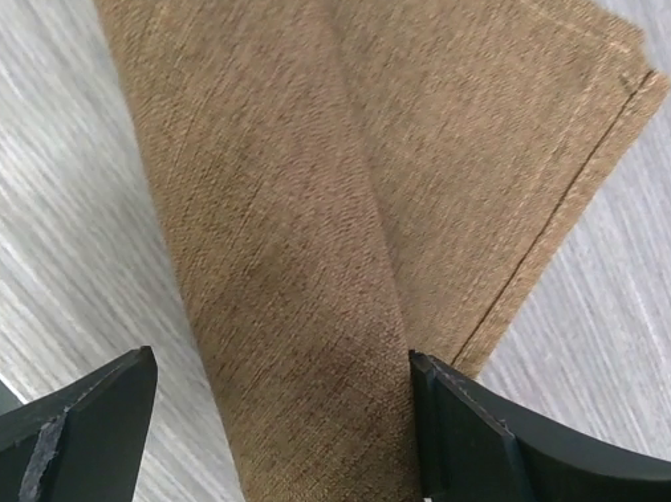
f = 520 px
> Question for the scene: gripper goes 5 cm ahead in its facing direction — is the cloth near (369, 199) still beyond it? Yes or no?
no
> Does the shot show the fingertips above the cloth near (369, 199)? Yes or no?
No.
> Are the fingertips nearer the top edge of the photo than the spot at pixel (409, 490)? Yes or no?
Yes.
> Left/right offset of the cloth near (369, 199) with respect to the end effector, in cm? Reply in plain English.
The lateral shift required before the jaws line up with the cloth near (369, 199) is 2.3 cm right.
